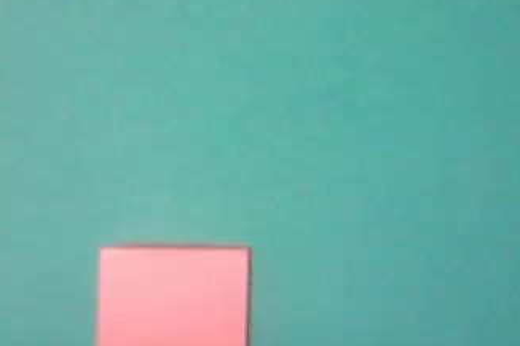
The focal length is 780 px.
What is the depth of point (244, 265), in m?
0.159
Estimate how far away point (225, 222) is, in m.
0.188
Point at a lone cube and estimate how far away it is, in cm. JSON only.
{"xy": [176, 326], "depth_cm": 15.8}
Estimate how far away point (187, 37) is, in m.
0.192
